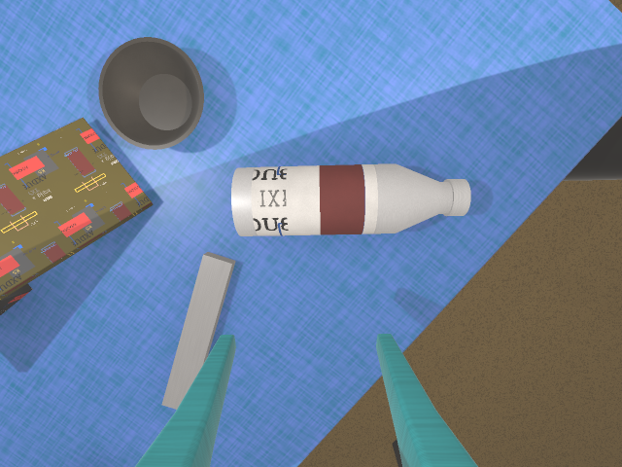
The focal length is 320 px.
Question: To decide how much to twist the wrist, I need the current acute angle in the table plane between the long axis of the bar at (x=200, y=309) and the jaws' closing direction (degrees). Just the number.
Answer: 72

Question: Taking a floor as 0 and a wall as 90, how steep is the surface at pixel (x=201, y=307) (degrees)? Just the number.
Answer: 0

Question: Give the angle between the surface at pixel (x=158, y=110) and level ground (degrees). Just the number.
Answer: 0

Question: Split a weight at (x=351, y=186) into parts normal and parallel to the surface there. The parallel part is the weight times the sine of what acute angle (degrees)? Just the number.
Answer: 23

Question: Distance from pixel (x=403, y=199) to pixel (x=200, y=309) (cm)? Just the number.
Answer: 21

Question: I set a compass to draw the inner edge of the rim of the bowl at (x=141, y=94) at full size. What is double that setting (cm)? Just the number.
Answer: 8

